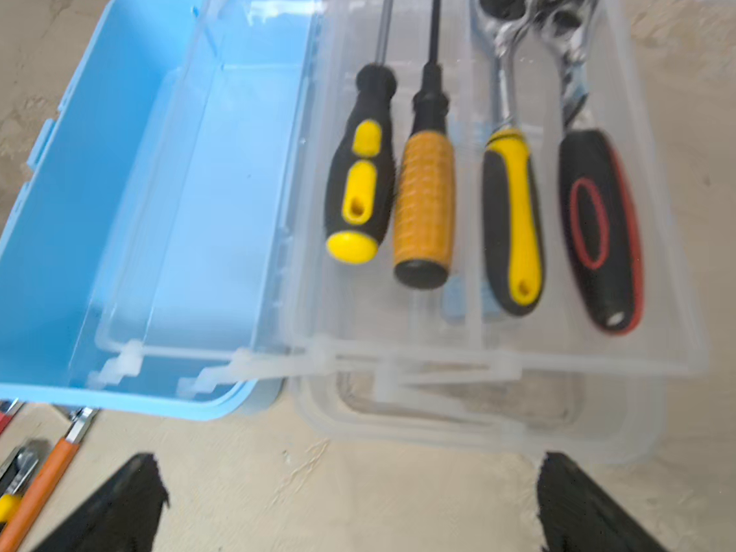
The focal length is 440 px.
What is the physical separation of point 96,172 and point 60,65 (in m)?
0.185

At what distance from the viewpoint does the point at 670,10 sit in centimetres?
33.3

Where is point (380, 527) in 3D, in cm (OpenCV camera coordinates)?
(0.6, 11.9, 23.6)

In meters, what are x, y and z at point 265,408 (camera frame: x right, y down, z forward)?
(-0.060, 0.071, 0.259)

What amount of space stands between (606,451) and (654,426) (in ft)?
0.092

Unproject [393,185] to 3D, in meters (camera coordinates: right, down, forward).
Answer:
(0.009, -0.032, 0.159)

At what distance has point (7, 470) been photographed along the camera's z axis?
25.4 centimetres

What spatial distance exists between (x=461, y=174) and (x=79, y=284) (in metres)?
0.250

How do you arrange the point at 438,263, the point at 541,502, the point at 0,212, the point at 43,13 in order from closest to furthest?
1. the point at 541,502
2. the point at 438,263
3. the point at 0,212
4. the point at 43,13

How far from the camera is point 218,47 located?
335 millimetres

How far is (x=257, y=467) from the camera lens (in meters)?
0.250

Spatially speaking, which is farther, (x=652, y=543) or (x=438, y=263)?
(x=438, y=263)

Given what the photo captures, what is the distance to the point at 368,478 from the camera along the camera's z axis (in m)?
0.244

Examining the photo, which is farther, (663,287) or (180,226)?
(180,226)

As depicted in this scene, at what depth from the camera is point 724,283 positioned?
26.1 cm

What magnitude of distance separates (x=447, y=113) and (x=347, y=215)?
0.062m

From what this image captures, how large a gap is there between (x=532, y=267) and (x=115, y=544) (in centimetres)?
12.9

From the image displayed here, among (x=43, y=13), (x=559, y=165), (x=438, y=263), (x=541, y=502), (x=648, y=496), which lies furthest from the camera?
(x=43, y=13)

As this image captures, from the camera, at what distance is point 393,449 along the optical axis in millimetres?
248

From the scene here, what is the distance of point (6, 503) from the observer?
243 millimetres

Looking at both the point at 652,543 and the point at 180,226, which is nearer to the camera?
the point at 652,543

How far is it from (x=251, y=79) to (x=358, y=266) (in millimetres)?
258

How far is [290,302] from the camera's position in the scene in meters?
0.147
